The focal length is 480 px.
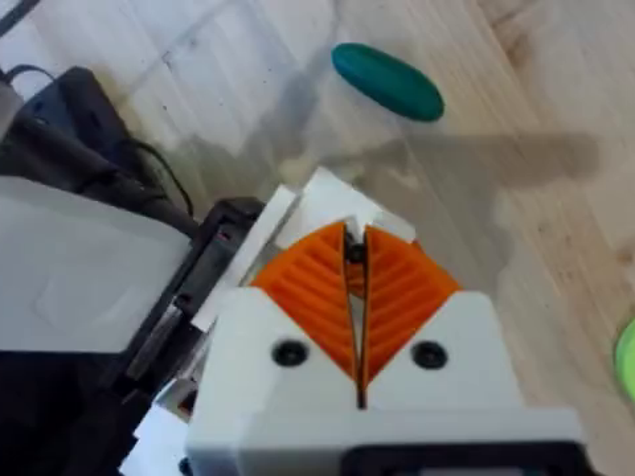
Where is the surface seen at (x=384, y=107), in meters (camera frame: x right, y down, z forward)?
(0.051, -0.099, 0.365)

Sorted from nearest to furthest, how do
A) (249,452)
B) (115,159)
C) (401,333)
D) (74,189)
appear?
(249,452)
(401,333)
(74,189)
(115,159)

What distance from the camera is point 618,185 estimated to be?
1.114 ft

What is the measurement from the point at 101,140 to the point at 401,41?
0.252 m

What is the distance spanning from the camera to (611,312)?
355mm

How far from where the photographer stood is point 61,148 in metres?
0.224

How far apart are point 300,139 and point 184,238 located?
190 mm

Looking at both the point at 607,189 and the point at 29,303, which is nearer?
the point at 29,303

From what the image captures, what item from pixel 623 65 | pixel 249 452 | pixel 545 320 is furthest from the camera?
pixel 545 320

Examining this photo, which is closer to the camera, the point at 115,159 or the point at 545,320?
the point at 545,320

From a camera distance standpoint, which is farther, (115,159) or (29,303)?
(115,159)

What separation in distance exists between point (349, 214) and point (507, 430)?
0.436 feet

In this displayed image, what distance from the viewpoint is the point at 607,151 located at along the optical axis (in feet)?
1.106

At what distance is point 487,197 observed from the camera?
1.182 ft

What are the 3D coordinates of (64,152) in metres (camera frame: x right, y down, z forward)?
(-0.114, -0.039, 0.224)

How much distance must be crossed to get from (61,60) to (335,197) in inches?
12.78

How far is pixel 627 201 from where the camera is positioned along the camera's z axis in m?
0.340

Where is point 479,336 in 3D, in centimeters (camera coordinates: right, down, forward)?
(4.2, 2.6, 12.5)

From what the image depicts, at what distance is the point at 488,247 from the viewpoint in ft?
1.201

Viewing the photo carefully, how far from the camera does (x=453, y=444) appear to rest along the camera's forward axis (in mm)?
92

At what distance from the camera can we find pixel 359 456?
0.092m

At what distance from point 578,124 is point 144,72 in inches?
13.33

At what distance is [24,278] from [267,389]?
101mm
